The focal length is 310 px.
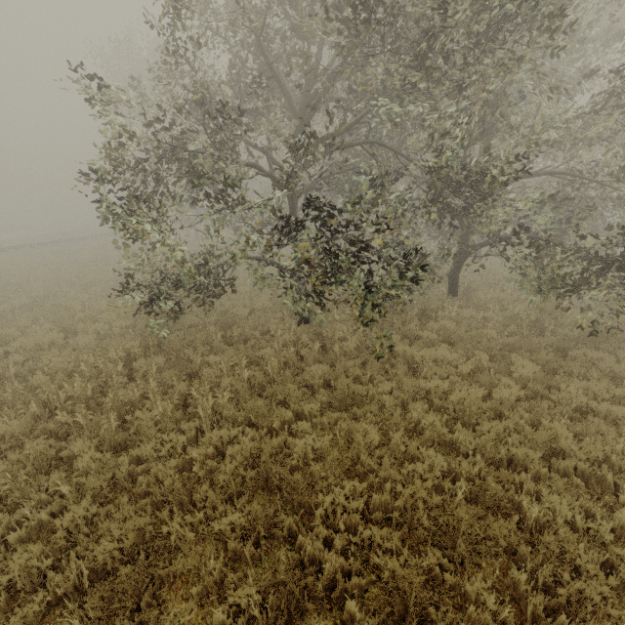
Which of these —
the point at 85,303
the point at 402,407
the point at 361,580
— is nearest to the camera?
the point at 361,580

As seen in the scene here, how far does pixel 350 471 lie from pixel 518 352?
609 centimetres

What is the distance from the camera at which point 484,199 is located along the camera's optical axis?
763 cm

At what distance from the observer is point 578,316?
25.5ft

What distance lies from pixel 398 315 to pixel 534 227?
465 cm

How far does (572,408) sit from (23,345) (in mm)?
14533

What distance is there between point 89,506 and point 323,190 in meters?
11.2

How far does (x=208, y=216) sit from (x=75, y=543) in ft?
20.8

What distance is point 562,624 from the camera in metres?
3.21

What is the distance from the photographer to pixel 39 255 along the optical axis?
27469 millimetres

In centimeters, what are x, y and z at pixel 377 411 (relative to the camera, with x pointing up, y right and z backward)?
(-203, 133, -640)

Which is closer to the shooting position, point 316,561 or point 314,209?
point 316,561

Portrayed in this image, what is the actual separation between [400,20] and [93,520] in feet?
33.3

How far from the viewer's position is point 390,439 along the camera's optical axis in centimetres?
609

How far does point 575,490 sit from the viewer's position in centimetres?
492

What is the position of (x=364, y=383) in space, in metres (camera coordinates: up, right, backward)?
(-1.77, 1.30, -7.80)

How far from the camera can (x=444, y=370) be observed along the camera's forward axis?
25.5ft

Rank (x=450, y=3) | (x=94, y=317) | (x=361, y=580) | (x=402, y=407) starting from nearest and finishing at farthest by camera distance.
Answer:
(x=361, y=580) → (x=450, y=3) → (x=402, y=407) → (x=94, y=317)

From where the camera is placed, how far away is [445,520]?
3973mm

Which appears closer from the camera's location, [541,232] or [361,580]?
[361,580]

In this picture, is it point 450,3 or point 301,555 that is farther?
point 450,3

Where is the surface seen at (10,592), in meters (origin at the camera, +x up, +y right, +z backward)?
(-3.46, -3.73, -3.86)

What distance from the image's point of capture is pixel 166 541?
13.6ft
